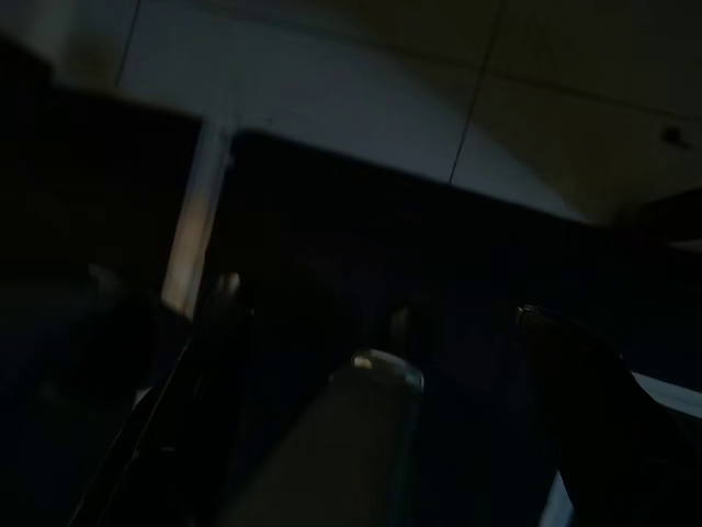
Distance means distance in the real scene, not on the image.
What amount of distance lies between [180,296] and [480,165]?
20.31 inches

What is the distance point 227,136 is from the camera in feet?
2.44

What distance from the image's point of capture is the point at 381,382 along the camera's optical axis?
1.038 ft

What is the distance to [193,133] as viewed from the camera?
76.2 centimetres

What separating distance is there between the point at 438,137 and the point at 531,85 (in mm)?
162

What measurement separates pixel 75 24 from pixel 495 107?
2.644 ft

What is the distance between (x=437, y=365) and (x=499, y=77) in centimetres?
45.3

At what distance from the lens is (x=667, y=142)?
65.0cm

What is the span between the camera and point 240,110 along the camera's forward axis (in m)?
0.76

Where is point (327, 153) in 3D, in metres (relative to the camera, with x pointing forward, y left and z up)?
(0.710, 0.038, 0.167)

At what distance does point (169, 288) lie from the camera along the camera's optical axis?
0.71 metres

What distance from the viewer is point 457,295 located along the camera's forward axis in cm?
66.1

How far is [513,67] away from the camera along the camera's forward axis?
68.7cm

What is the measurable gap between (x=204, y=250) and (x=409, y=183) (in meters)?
0.34

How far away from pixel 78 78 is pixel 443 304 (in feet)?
2.59

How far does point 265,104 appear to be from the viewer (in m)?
0.76

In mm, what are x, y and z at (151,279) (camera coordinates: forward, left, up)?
(721, 325, -35)

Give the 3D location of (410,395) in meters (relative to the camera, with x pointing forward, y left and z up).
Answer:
(0.327, -0.044, -0.102)
